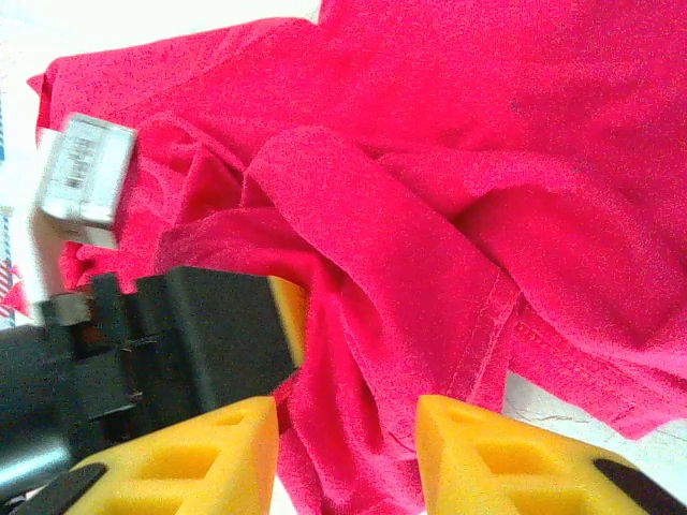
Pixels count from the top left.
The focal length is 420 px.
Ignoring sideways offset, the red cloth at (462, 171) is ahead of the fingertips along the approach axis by 8.8 centimeters.
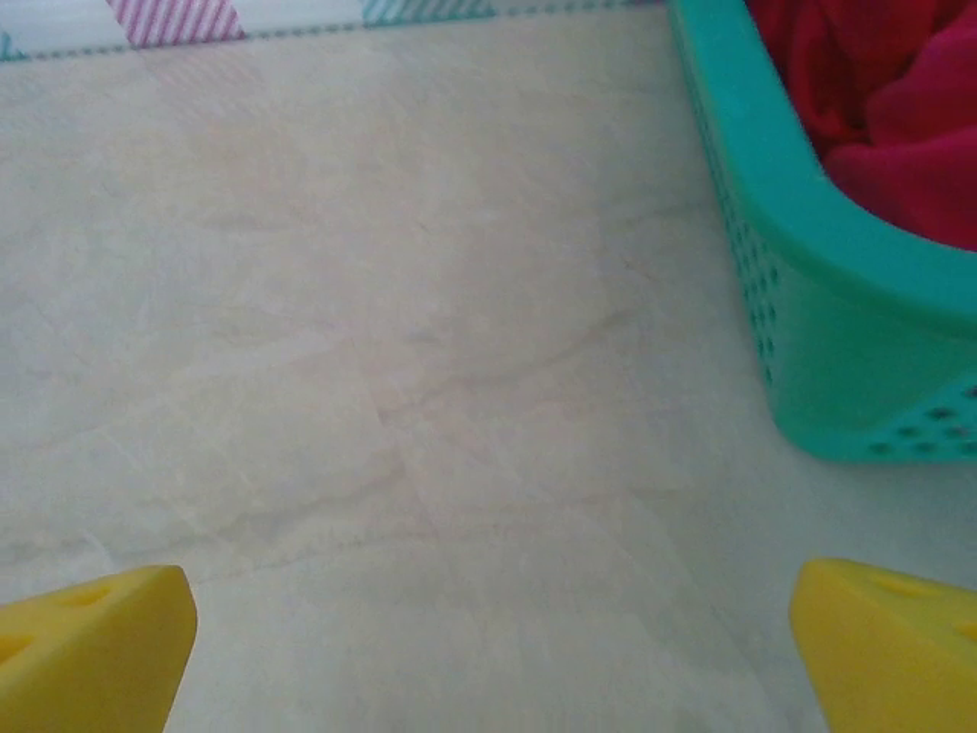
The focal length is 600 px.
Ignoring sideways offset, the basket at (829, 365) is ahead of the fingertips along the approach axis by 5.1 centimeters.
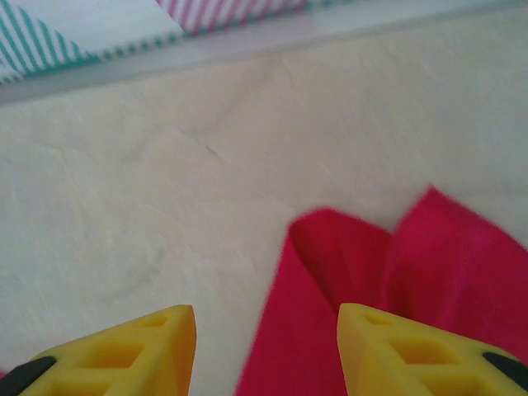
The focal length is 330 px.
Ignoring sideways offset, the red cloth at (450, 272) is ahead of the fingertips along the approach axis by 4.3 centimeters.
